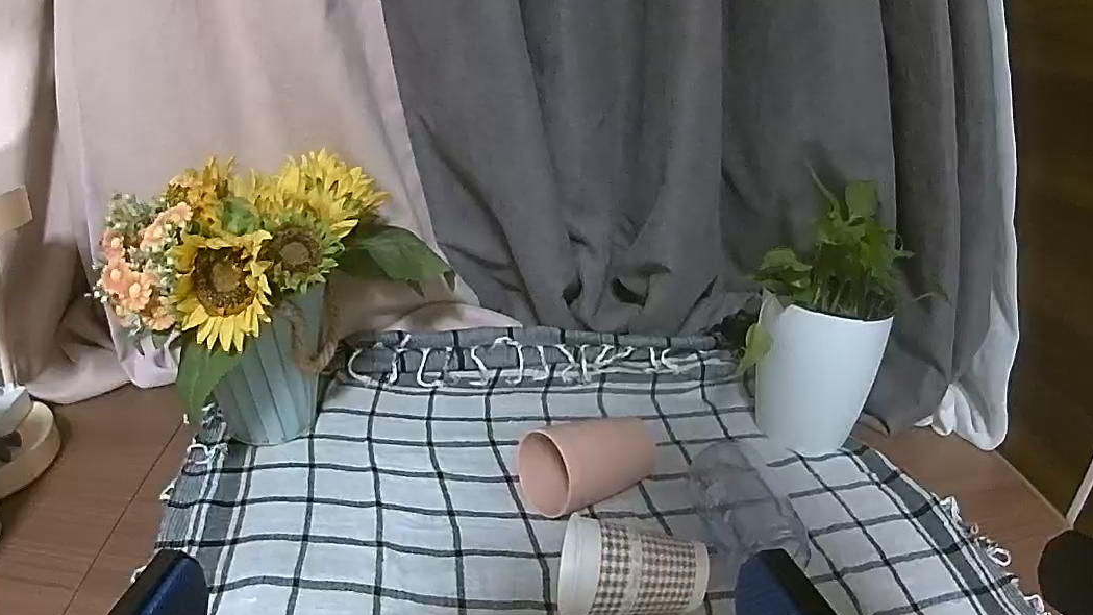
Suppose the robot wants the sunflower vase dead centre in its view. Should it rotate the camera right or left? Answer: left
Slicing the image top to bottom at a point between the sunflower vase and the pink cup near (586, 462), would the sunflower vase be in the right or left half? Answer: left
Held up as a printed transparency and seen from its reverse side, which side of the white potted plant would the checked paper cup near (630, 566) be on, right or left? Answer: right
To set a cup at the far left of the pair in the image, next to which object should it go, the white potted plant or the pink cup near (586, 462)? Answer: the pink cup
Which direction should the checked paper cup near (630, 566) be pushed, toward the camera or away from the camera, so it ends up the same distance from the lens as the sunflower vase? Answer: away from the camera
